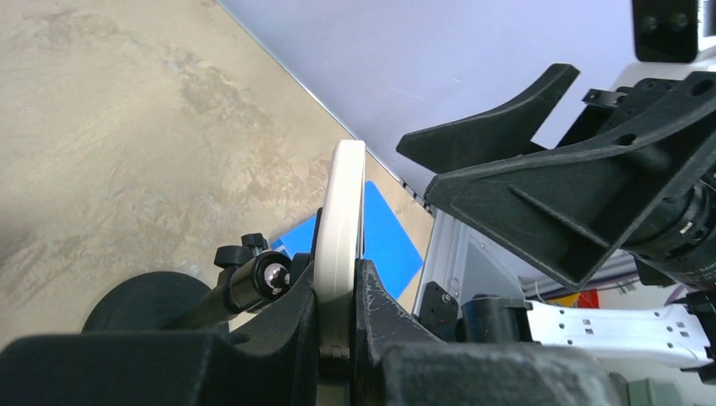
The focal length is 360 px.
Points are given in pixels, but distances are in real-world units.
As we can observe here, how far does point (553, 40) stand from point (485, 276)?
41.5 cm

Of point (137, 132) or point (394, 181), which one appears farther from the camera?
point (394, 181)

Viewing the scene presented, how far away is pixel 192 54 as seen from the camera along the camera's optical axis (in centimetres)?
45.6

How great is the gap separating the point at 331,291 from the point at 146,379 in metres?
0.075

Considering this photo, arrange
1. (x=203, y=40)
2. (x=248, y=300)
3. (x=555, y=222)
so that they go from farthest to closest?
1. (x=203, y=40)
2. (x=248, y=300)
3. (x=555, y=222)

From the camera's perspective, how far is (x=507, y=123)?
0.751ft

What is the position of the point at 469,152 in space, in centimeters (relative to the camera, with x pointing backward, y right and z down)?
(-23.4, 6.8, -3.5)

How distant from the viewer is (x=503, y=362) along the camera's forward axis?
0.032 metres

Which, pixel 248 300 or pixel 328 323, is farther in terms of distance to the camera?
pixel 248 300

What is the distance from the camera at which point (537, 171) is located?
0.507 ft

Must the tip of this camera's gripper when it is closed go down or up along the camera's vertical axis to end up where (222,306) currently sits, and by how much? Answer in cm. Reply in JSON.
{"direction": "down", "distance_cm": 3.5}

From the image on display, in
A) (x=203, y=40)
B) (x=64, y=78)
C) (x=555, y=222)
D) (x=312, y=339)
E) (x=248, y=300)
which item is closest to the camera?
(x=312, y=339)

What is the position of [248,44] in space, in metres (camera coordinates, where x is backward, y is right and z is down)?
(-0.533, -0.170, -0.239)

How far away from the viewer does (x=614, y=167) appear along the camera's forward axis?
15.4 centimetres

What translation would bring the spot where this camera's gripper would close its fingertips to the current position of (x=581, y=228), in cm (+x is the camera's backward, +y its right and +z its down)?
(-0.9, 10.3, -1.5)

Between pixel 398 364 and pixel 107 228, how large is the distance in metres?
0.364

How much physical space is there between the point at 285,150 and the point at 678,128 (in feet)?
1.398

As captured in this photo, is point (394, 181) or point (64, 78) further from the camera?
point (394, 181)

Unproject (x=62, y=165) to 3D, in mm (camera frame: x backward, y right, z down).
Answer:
(-313, -262, -36)

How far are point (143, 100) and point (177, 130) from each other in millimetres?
45

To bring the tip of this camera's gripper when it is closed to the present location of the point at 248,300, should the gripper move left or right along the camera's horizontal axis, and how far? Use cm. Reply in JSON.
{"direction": "left", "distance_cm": 5.5}

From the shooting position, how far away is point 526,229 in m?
0.164

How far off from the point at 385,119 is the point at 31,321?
52.0 centimetres

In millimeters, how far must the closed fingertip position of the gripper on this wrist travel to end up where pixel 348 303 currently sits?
43

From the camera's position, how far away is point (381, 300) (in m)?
0.100

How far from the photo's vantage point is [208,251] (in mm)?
367

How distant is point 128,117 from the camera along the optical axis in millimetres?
368
